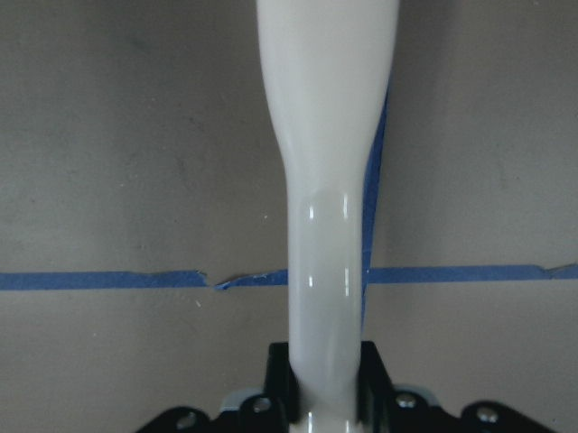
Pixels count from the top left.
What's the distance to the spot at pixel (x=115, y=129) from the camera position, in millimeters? The distance between the lens and the spot at pixel (x=115, y=129) is 190 mm.
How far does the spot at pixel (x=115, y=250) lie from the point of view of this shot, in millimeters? Measured from the camera, the spot at pixel (x=115, y=250) is 211 mm away.
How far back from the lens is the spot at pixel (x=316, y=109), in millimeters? From the viewpoint of this photo, the spot at pixel (x=316, y=109) is 124 mm away.
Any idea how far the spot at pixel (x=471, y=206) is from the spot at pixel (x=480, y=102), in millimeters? As the crow flies, the spot at pixel (x=471, y=206) to the spot at pixel (x=480, y=102) is 54 mm.
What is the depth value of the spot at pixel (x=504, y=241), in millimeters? Judging by eye, the spot at pixel (x=504, y=241) is 230 mm from the camera.
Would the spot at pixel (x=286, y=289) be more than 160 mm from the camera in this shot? yes
